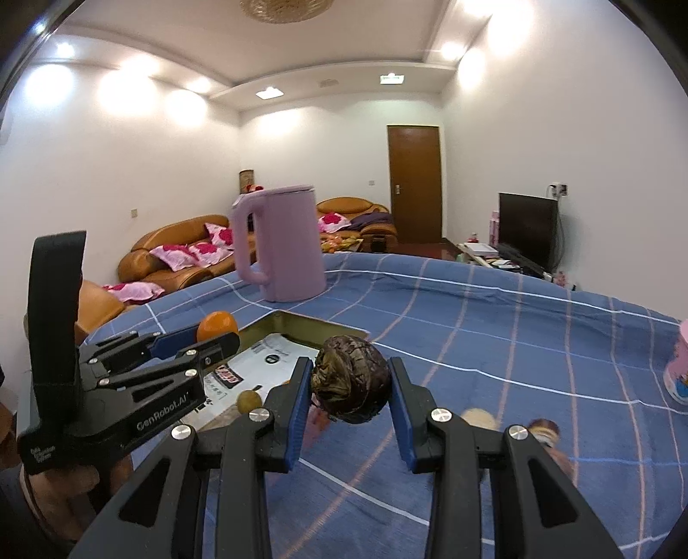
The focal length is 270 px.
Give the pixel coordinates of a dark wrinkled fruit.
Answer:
[351, 379]

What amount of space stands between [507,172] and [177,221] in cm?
364.9

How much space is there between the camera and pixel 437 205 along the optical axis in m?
4.094

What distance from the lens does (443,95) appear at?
3.170 meters

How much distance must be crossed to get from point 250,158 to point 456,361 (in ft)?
15.985

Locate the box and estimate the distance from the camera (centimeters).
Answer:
[301,323], 33.5 centimeters

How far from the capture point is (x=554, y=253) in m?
1.208

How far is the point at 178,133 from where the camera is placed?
243.1cm

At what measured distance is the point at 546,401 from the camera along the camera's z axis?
0.666 feet

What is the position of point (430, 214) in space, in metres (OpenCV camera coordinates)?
(1.407, -1.376, 4.164)

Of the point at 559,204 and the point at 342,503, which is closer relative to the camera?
the point at 342,503

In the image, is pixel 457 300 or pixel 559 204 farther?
pixel 559 204

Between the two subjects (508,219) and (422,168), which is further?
(422,168)

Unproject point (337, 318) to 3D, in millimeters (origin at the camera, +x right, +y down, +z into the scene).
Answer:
(-14, 35, 412)

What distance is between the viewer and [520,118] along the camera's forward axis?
140.8 centimetres

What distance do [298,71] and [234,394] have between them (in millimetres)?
3993

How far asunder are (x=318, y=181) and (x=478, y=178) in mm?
2583

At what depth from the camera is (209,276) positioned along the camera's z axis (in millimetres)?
2086

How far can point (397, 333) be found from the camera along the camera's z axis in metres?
0.364
